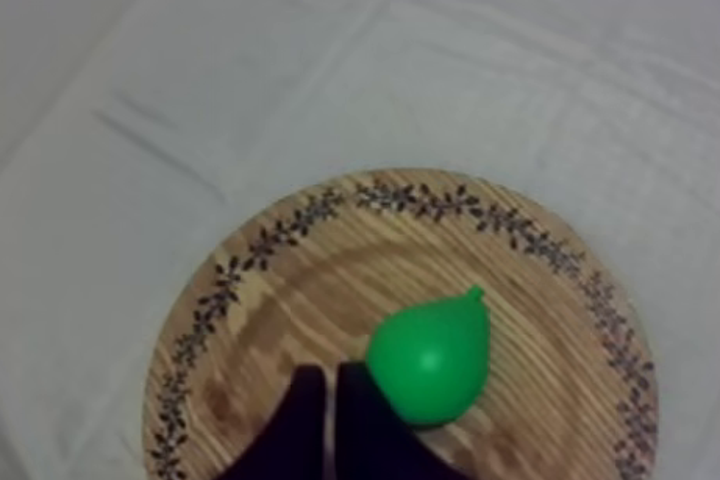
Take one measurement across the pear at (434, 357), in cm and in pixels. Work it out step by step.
Real span ≈ 7.3 cm
Opposite edges: (417, 305), (455, 421)
Apparent span = √((455 - 417)² + (421 - 305)²) = 122 px
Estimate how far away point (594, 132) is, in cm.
40.0
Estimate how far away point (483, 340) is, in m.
0.343
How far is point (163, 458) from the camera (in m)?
0.386
